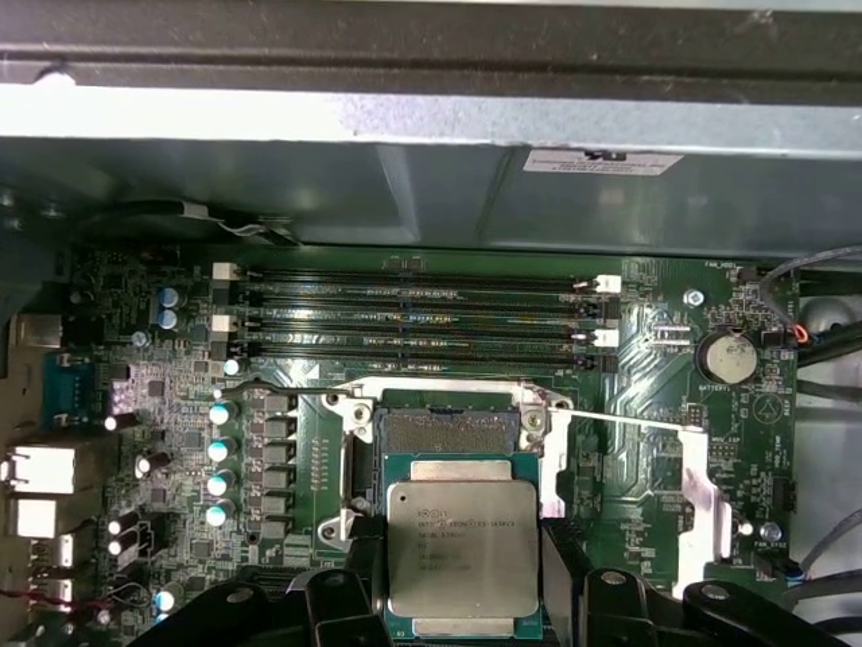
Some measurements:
Q: With the gripper opened to 1 cm, will the coin battery near column 730, row 359 fit between the fingers?
A: Nope
Q: Let me check the distance from the coin battery near column 730, row 359 to the thin locking lever near column 633, row 422.
A: That's roughly 4.6 cm.
Q: What's the depth to the cpu cover near column 703, row 492?
A: 16.8 cm or so.
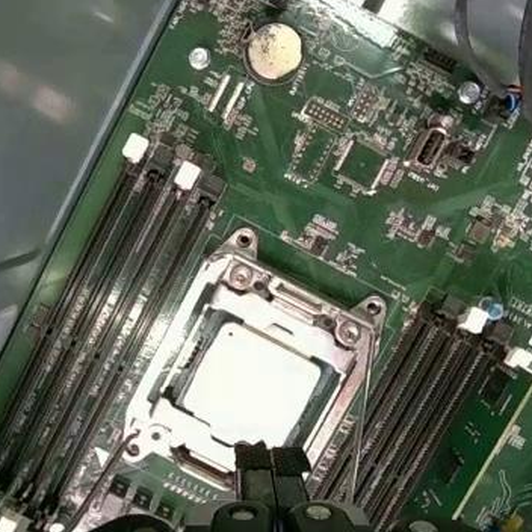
Q: With the gripper opened to 4.2 cm, will the round coin battery near column 274, row 50 fit between the fingers?
A: Yep
Q: Let me check the distance from the round coin battery near column 274, row 50 to the cpu cover near column 348, row 322.
A: That's roughly 10.4 cm.
Q: What's the depth to the cpu cover near column 348, row 322?
A: 22.4 cm or so.
